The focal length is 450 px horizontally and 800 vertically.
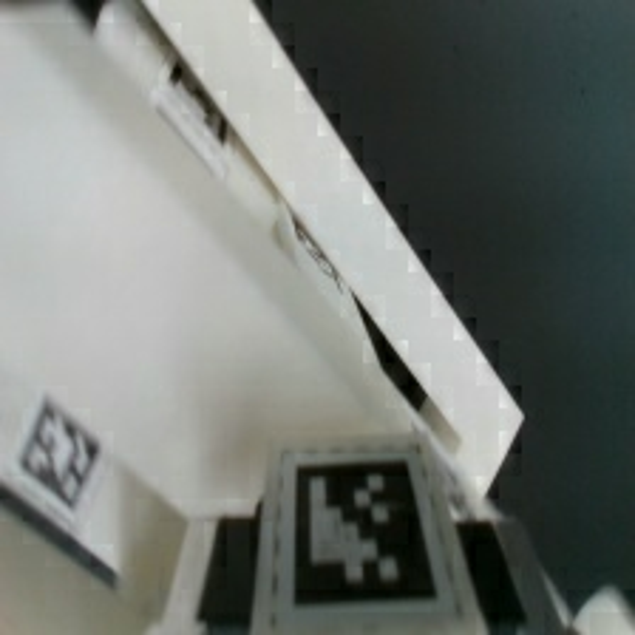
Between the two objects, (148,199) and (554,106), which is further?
(554,106)

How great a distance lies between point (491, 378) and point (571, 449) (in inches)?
3.51

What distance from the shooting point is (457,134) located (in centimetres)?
18.6

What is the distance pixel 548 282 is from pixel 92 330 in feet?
0.641

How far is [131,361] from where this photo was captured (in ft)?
0.257

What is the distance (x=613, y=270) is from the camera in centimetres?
21.3

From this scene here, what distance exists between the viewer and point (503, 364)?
21.3cm

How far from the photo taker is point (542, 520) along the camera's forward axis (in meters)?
0.237

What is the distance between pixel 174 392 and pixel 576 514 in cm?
23.4

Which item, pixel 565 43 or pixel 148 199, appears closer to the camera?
pixel 148 199

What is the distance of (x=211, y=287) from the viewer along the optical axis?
3.09 inches

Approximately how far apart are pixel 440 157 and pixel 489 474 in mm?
75

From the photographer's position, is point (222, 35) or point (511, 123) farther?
point (511, 123)

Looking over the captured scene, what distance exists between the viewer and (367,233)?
155mm

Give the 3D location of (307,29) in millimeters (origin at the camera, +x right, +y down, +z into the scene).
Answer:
(-5, -60, 168)

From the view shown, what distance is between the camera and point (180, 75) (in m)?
0.141

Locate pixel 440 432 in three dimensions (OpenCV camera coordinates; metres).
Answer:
(0.046, 0.026, 0.174)

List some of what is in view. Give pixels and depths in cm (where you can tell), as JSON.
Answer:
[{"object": "small tag", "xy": [58, 449], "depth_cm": 15.2}, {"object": "white tagged post", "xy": [355, 525]}]
